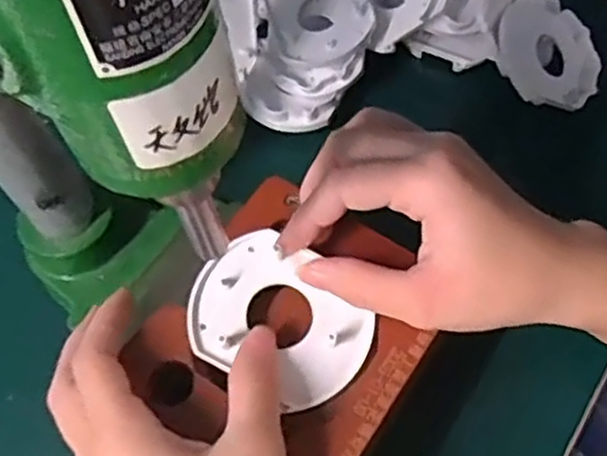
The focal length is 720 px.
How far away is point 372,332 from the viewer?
0.281m

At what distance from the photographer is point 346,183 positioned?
0.866ft

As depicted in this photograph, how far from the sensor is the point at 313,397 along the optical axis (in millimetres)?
272

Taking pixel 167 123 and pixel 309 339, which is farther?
pixel 309 339

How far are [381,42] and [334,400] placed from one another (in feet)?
0.704

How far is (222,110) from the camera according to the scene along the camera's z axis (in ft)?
0.545

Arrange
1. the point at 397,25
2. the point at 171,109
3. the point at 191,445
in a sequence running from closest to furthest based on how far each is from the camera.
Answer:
the point at 171,109 → the point at 191,445 → the point at 397,25

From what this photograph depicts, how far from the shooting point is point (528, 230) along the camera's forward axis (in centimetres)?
25.7

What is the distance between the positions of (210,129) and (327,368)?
137mm

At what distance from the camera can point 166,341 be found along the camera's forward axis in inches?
11.30

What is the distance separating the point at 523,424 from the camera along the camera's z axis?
348 mm

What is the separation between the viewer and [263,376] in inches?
10.27

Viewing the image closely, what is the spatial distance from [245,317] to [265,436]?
54mm

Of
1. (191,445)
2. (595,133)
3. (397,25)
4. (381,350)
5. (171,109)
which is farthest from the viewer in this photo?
(595,133)

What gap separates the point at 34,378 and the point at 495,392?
225 mm

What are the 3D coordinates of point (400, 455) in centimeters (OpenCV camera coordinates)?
(4.6, 10.6, 33.6)

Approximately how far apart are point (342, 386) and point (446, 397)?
0.321 ft

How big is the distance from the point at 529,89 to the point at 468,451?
194 millimetres

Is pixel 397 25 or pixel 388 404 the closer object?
pixel 388 404

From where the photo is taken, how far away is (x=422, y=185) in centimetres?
25.3

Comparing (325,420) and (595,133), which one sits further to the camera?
(595,133)

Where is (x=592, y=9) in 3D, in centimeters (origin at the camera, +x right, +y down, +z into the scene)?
(19.7, -14.9, 47.3)

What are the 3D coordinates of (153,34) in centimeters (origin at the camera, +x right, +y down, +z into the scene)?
(-2.8, -3.6, 13.6)
